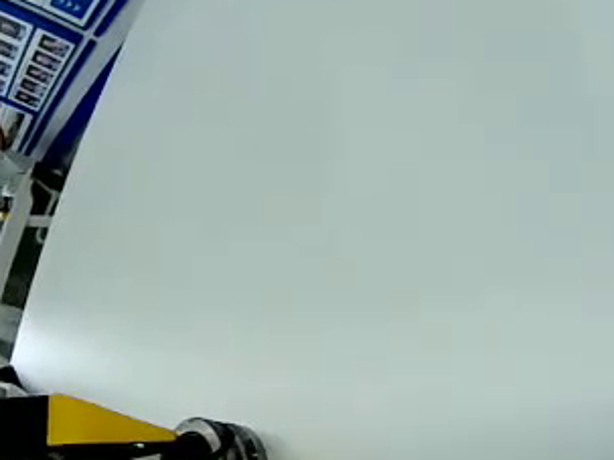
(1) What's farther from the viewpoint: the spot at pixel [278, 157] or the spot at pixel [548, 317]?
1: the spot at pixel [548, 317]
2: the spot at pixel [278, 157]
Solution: 2
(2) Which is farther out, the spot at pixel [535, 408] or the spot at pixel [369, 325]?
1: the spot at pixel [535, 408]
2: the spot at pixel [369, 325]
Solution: 2
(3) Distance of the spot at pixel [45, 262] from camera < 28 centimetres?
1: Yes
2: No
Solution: 2
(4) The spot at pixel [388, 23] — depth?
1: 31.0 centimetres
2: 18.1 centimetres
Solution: 2
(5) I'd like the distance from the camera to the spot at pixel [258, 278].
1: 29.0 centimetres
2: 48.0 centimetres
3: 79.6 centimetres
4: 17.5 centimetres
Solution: 4
